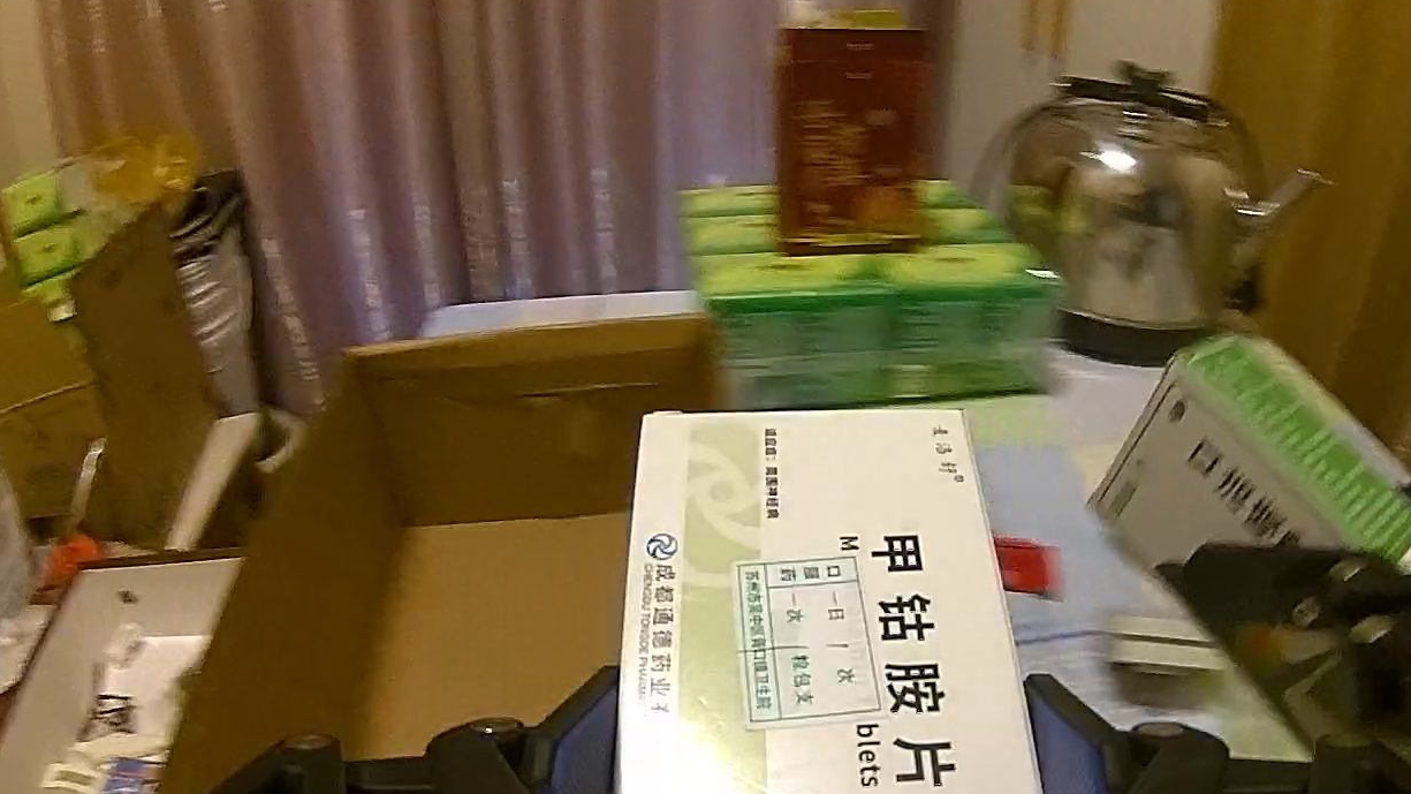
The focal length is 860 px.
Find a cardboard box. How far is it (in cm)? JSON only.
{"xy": [824, 751], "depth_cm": 12.9}
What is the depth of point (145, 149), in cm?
103.8
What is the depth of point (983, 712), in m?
0.133
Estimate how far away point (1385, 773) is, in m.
0.077
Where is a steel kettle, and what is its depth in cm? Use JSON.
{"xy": [1131, 174], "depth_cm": 65.5}
